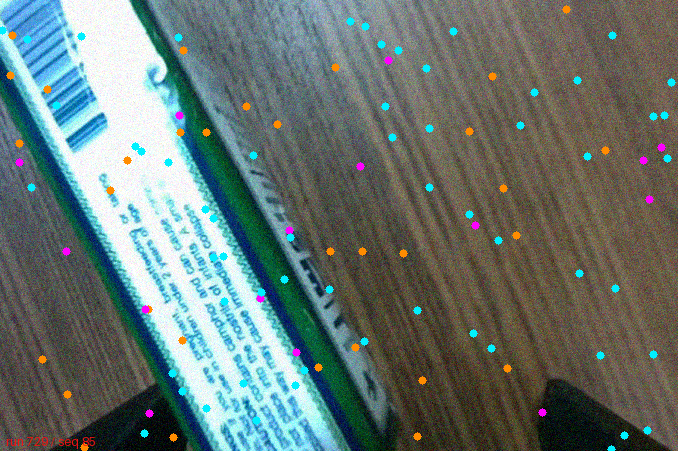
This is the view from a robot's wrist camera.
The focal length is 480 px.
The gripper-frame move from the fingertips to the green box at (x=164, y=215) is 0.027 m to the left, 0.045 m up and 0.012 m back.
